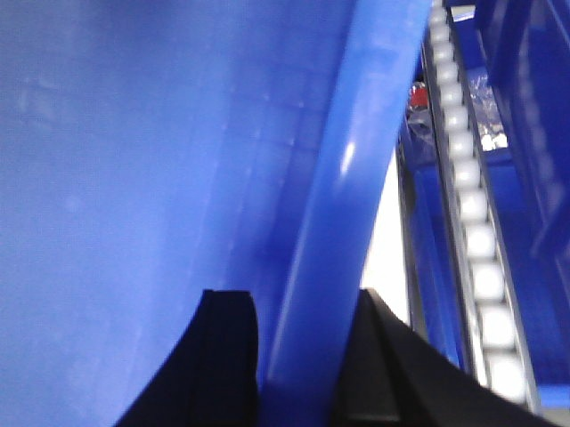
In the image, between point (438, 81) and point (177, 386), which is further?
point (438, 81)

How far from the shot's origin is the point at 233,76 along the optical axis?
0.876 ft

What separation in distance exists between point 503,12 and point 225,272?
0.327m

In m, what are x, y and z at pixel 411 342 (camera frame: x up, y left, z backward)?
(-0.027, -0.024, -0.086)

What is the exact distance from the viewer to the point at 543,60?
12.98 inches

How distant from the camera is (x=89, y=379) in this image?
9.88 inches

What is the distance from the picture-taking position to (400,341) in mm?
86

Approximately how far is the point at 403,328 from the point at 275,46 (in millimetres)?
206

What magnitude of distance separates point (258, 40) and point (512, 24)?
0.236m

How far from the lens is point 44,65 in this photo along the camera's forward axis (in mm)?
278

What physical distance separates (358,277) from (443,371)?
23mm

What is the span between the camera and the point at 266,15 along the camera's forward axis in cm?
26.5

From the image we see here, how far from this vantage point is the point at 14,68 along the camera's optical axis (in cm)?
27.8

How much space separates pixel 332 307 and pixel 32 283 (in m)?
0.236

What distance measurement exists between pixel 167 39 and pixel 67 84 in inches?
2.68

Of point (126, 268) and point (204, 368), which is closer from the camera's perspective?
point (204, 368)

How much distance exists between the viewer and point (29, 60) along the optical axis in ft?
0.912

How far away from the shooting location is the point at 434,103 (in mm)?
468

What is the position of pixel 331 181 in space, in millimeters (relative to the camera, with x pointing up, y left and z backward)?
(4, -10, -94)

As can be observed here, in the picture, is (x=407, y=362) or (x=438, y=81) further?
(x=438, y=81)

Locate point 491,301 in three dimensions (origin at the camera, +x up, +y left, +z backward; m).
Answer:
(-0.076, -0.154, -0.336)

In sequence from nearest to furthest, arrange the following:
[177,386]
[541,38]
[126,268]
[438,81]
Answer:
[177,386], [126,268], [541,38], [438,81]

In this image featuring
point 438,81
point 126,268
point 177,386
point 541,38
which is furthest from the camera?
point 438,81
